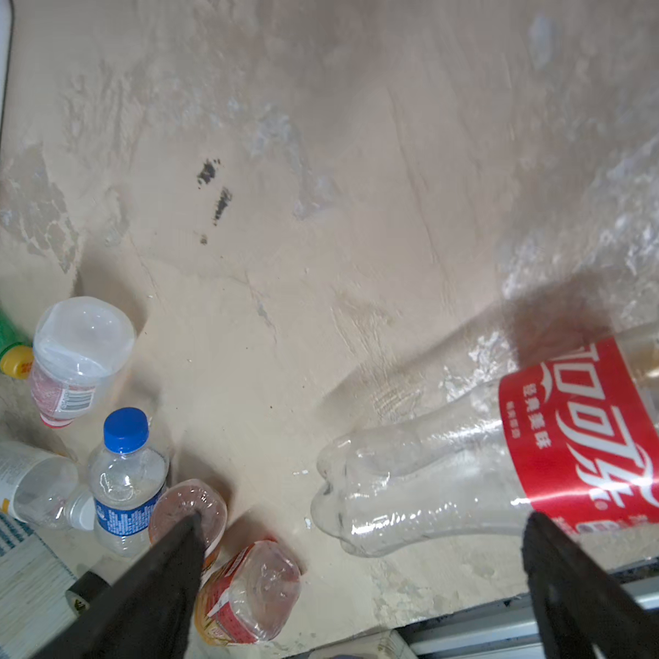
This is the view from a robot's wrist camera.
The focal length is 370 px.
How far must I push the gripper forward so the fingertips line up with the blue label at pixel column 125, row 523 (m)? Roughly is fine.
about 0.16 meters
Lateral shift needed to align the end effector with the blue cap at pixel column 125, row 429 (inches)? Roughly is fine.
left: 7 inches
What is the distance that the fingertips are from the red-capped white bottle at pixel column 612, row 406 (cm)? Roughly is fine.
about 9 centimeters
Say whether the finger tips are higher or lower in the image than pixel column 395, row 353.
lower
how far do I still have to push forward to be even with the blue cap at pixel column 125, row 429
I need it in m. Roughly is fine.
about 0.16 meters
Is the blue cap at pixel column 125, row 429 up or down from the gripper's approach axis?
down
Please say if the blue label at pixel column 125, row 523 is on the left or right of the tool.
left
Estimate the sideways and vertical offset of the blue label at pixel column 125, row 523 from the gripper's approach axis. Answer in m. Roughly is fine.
left: 0.20 meters, down: 0.20 meters
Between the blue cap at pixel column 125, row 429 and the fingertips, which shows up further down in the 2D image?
the fingertips
